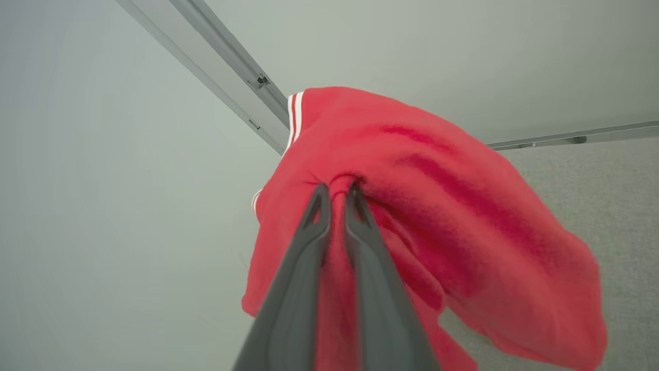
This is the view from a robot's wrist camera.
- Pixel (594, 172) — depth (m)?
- 0.24 m
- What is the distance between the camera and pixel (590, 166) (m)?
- 0.24 m
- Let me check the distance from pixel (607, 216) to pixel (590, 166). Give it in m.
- 0.06 m
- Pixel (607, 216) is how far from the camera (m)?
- 0.22 m
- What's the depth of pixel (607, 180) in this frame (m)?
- 0.23 m
